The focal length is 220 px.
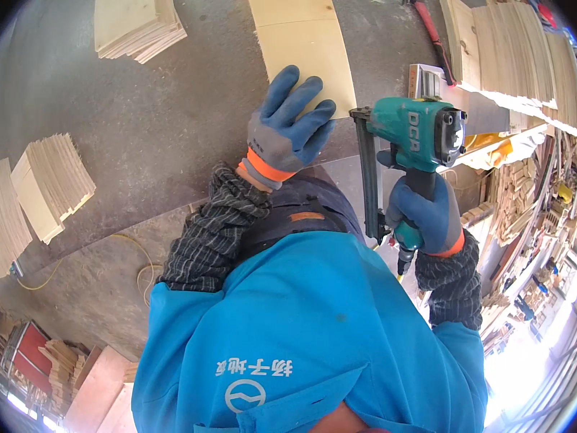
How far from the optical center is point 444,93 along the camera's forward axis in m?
0.459

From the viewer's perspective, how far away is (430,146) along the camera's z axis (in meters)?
0.163

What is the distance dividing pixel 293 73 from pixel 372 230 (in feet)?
0.881

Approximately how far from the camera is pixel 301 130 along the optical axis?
0.259 metres

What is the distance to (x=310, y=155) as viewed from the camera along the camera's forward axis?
30.1 centimetres

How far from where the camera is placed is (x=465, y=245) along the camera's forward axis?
0.694 feet

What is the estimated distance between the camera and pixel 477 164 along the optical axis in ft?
4.027

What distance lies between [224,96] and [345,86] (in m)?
0.266

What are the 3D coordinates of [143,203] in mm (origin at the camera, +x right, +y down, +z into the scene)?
(-368, -36, 476)

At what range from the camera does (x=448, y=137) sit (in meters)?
0.148

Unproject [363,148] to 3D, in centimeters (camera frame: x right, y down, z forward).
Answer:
(10.2, -9.2, 28.0)

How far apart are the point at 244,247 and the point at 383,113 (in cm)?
28.7

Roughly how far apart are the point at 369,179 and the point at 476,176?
88.18 inches

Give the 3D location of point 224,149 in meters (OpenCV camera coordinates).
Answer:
(-0.142, -0.150, 0.464)

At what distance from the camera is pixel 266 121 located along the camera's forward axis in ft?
0.860

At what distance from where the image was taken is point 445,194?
20.9 cm

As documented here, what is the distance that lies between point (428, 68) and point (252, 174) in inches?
21.79

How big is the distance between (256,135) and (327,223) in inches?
7.81
